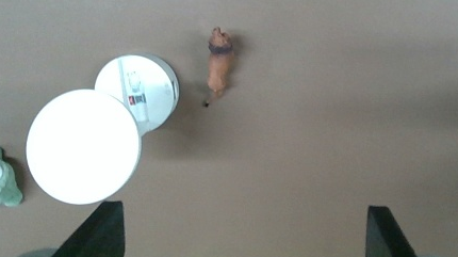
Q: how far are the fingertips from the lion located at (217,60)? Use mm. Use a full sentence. Distance from the claw tips to the lion located at (217,60) is estimated at 420 mm.
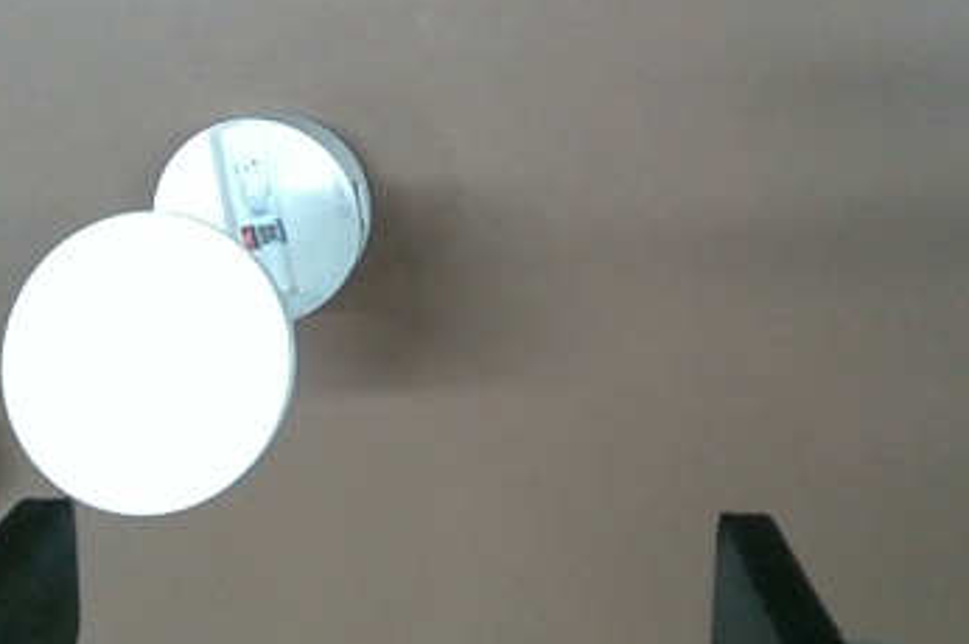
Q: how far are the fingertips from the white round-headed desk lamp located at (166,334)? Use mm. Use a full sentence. Distance from the claw tips to the white round-headed desk lamp located at (166,334) is estimated at 281 mm.
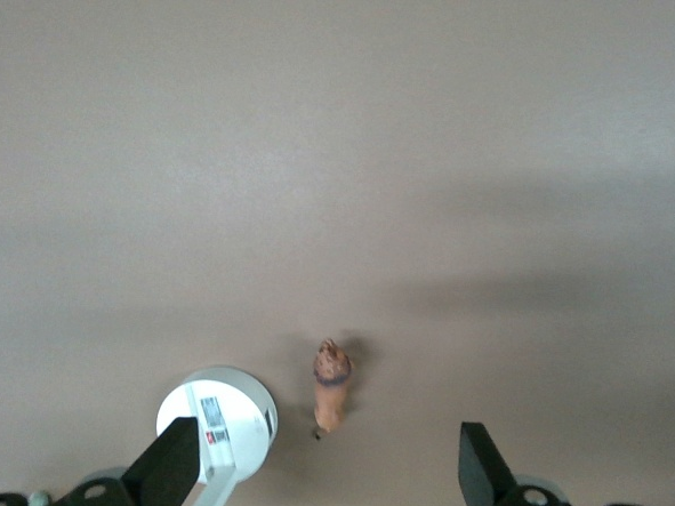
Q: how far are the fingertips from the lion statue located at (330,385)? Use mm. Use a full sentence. Distance from the claw tips to the lion statue located at (330,385) is estimated at 227 mm.
